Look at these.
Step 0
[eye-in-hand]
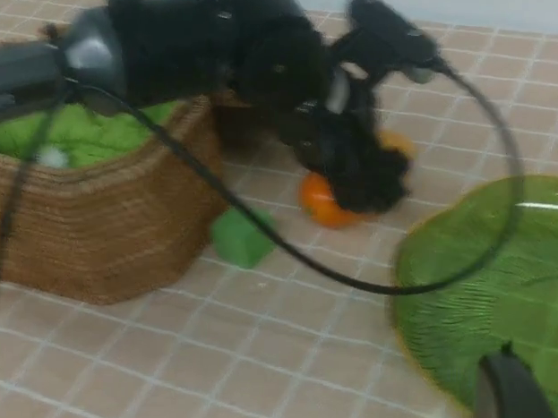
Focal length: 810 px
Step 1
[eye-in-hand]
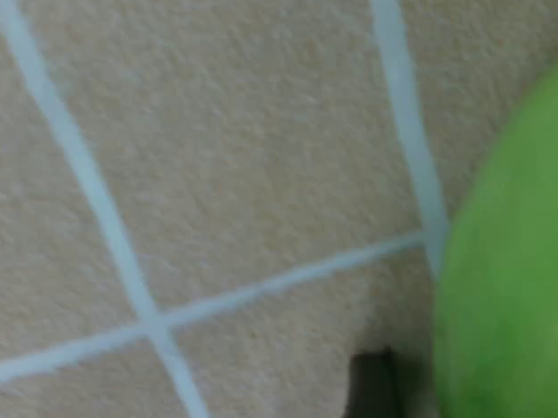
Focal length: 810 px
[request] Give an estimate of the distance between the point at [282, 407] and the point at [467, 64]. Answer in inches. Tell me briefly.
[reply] About 2.2 inches, straight-line.
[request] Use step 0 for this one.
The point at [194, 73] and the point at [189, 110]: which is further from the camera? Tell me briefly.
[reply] The point at [189, 110], by depth.
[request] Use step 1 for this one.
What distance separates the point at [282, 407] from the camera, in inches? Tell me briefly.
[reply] About 4.7 inches.
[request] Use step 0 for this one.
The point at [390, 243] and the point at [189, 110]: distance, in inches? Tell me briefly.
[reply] About 7.4 inches, straight-line.
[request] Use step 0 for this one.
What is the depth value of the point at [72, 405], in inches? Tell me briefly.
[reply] Approximately 22.1 inches.
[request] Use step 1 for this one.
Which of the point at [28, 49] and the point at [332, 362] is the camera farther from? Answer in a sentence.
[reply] The point at [332, 362] sits farther back.
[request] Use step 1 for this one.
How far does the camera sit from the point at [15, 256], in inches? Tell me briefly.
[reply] Roughly 4.0 inches from the viewpoint.
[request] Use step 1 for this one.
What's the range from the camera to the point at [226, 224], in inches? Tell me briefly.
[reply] Looks like 4.1 inches.
